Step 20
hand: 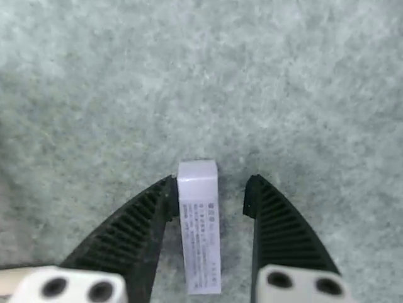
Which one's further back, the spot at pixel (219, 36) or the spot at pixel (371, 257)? The spot at pixel (371, 257), it's more distant.
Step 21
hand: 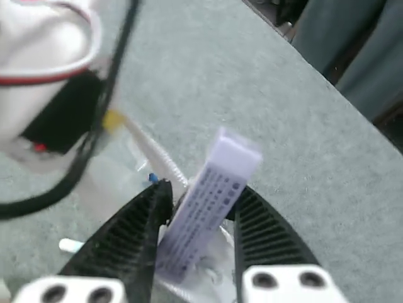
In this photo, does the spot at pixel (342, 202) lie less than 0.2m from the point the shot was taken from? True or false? false
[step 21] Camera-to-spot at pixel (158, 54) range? The spot at pixel (158, 54) sits about 0.375m away.
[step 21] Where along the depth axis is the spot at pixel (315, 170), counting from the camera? Somewhere near 0.364m.
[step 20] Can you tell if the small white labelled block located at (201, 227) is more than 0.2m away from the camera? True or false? false
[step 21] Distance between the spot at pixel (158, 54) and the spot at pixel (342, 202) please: Around 0.301m.
